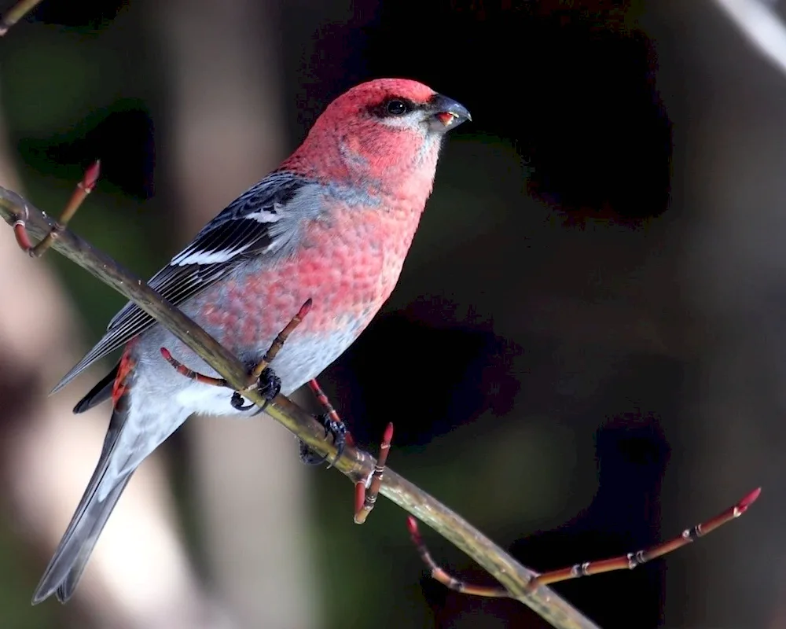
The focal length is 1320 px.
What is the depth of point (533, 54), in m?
0.499
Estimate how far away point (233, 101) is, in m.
0.473
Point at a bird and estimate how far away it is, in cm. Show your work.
Position in the image: (268, 283)
Edges: (32, 601), (437, 94)
Size in the image = √((437 − 32)² + (601 − 94)²) = 649 px
Physical size ≈ 20.3 cm
Distance from the camera = focal length × physical size / size in the image = 1320 × 20.3 / 649 = 41.3 cm
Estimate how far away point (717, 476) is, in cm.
53.0
